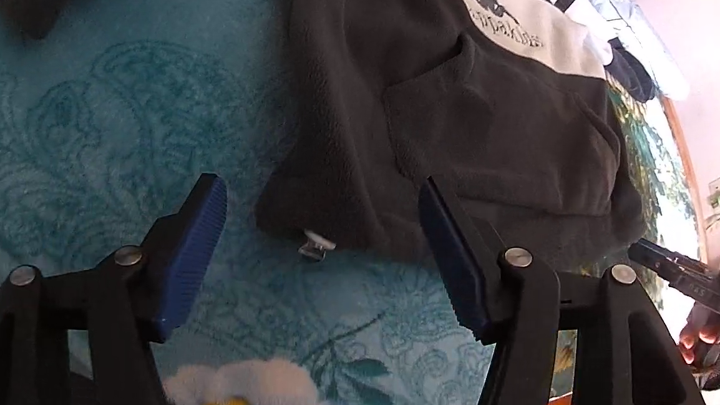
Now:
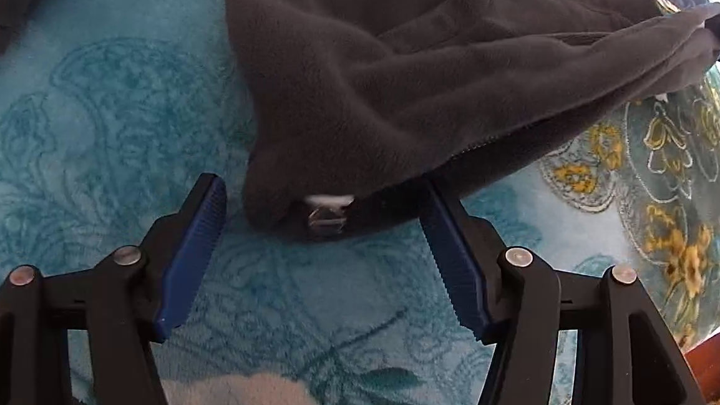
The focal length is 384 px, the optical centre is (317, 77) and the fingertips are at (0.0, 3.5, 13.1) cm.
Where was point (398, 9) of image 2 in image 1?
[405, 65]
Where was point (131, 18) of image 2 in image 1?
[174, 23]
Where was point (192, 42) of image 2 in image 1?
[232, 60]
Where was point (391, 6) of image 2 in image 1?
[400, 61]
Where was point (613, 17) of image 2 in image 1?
[568, 97]
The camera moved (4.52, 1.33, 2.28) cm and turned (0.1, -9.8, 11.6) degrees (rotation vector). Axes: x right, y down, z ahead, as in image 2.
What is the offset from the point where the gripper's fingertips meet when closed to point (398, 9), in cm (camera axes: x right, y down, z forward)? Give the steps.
In image 1: (405, 65)
Lens distortion: small
Without the rotation = (405, 65) rotated by (-0.1, 9.8, -11.6) degrees = (473, 40)
Parallax in x = 473 − 398 = 75 px
Pixels from centre = 473 − 317 = 156 px
Depth = (focal length × move right − pixels from centre × move ahead) ÷ parallax = (384 × 4.52 − 156 × 2.28) ÷ 75 = (1735.68 − 355.68) ÷ 75 = 1380 ÷ 75 = 18.4 cm
Right of the camera = (x − centre x) × depth ÷ focal length = (398 − 317) × 18.4 ÷ 384 = 3.9 cm
Down from the camera = (y − centre y) × depth ÷ focal length = (9 − 77) × 18.4 ÷ 384 = -3.3 cm
From the fingertips = (right, down, depth) − fingertips = (3.9, -3.3, 18.4) − (0.0, 3.5, 13.1) = (3.9, -6.8, 5.3) cm
If I closed now, would that point be between the fingertips? no
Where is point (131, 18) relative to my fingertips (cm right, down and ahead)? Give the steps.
In image 1: (174, 23)
Lens distortion: too large to triangulate
Depth by eye ≈ 16.3 cm
Right of the camera ≈ -8.7 cm
Down from the camera ≈ -2.8 cm
From the fingertips = (right, down, depth) − fingertips = (-8.7, -2.8, 16.3) − (0.0, 3.5, 13.1) = (-8.7, -6.3, 3.2) cm
If I closed now, would that point be between the fingertips? no
